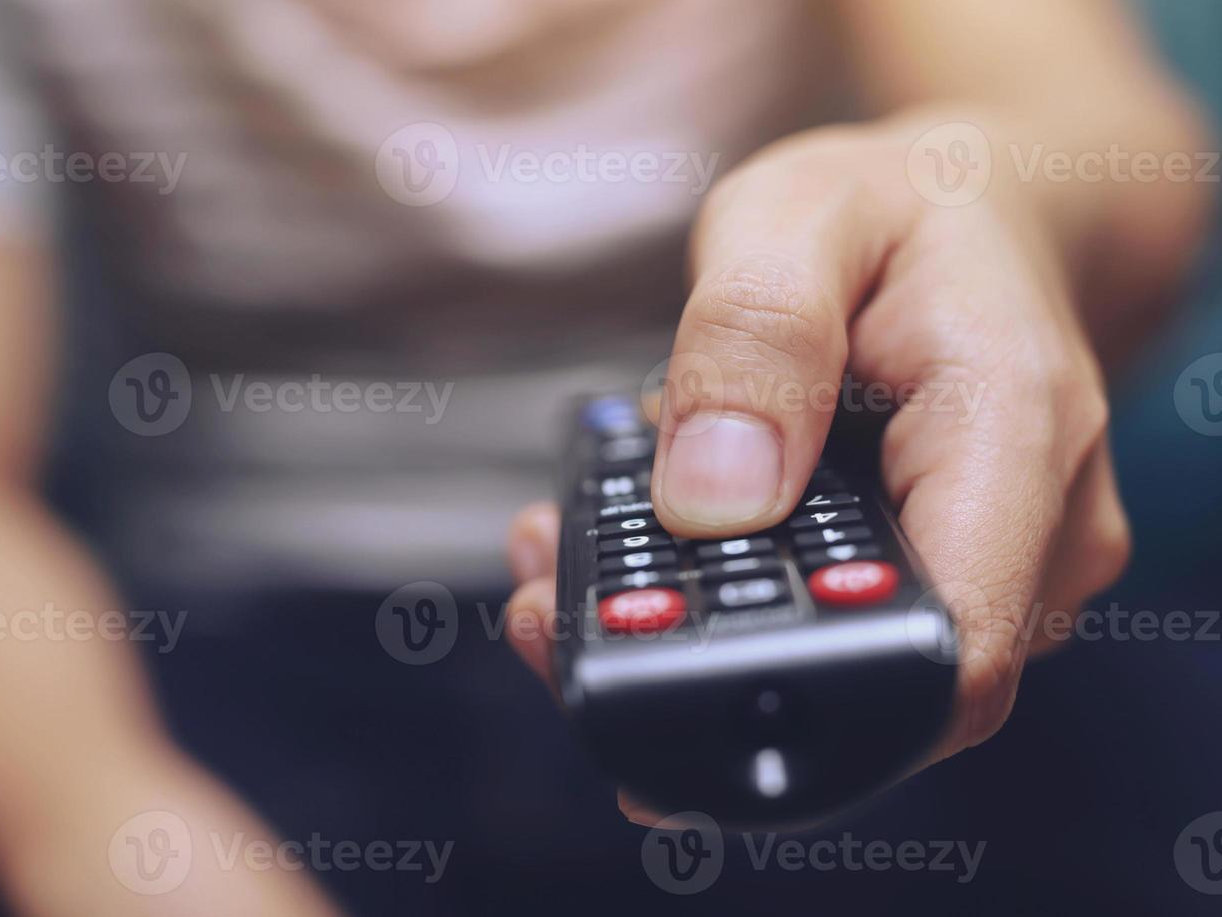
Operator: If I'm looking through this camera, how far away is the black tv remote control at (745, 637)? In millimetres, please.
Robot: 197mm
Operator: Any idea how far the spot at (776, 508) is from the black tv remote control at (745, 637)? In millimetres, please.
Robot: 37mm
Operator: What is the distance between the camera and the spot at (948, 466)? In millimetres, please.
Robot: 234mm
Operator: What's the camera depth reading for the spot at (992, 544)? In millimetres, please.
Robot: 225mm
Operator: From the camera, how far is the spot at (776, 508)? In millimetres, please.
Robot: 229mm
Operator: How far is the spot at (775, 308) from me, looking through this camera? In millimetres, please.
Robot: 232mm
